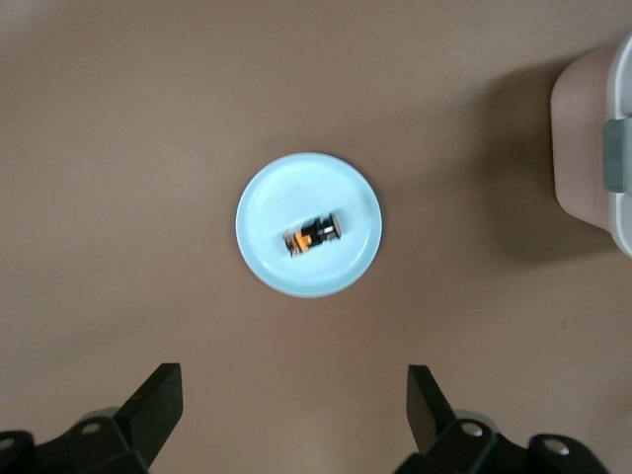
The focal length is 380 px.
Width-wise, the light blue plate seen at <299, 188> comes in at 19 centimetres.
The light blue plate seen at <299, 188> is at a depth of 49 centimetres.
